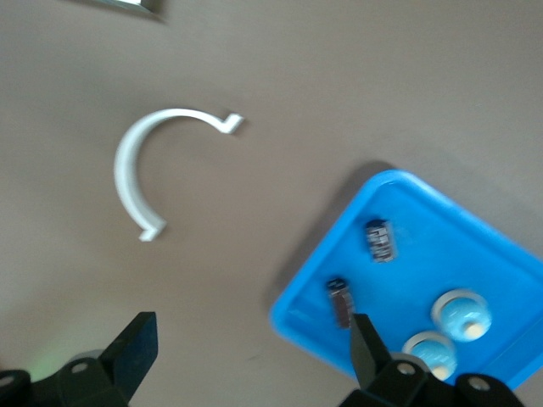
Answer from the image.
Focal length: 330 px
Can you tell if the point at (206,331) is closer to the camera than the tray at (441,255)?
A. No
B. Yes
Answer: A.
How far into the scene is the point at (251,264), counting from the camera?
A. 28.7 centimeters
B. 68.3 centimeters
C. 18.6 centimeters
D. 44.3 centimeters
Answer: D.
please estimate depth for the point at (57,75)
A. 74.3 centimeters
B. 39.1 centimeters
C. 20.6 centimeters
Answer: B.
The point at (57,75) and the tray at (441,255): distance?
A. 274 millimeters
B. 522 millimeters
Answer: B.
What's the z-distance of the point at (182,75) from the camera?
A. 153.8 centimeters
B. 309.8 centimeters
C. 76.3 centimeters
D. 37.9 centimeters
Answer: D.
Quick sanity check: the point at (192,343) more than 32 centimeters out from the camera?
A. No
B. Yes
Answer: B.
